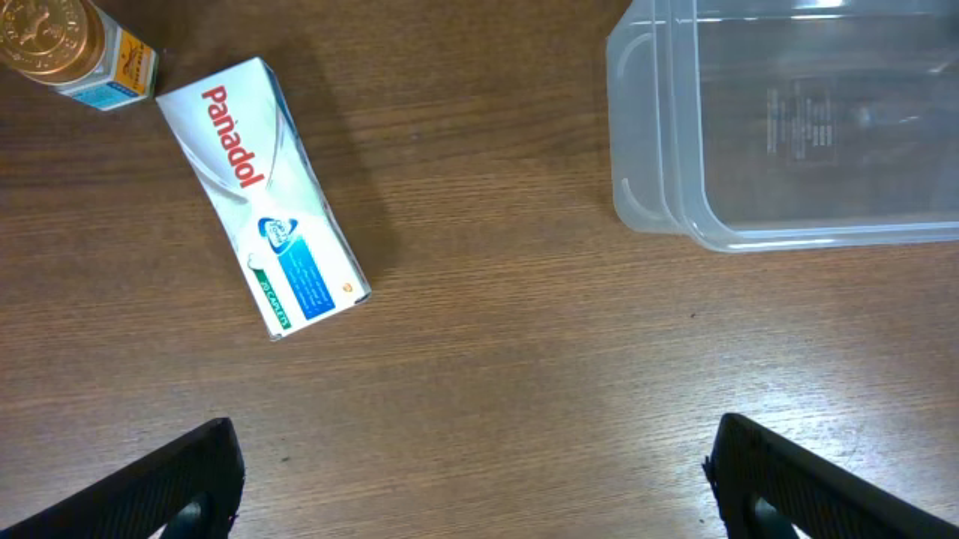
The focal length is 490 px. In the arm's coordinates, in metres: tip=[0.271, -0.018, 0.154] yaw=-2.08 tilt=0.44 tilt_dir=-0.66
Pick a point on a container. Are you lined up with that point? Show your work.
Container: at (784, 98)
Spot straight below the gripper: (457, 325)
Gap right in the picture ≈ 0.184 m
Gap up in the picture ≈ 0.129 m
Picture right, in the arm's axes = (cos(yaw), sin(yaw)) = (cos(-2.08), sin(-2.08)) = (-0.487, -0.873)
Picture up, in the arm's axes = (-sin(yaw), cos(yaw)) = (0.873, -0.487)
Move = gap right × picture right + gap up × picture up = 0.184 × (-0.487, -0.873) + 0.129 × (0.873, -0.487) = (0.023, -0.223) m
Goal = tip + move = (0.271, -0.018) + (0.023, -0.223) = (0.294, -0.241) m
Distance to move = √(0.023² + (-0.223)²) = 0.224 m
Lined up (within 0.02 m)? 0.224 ≥ 0.02, so no
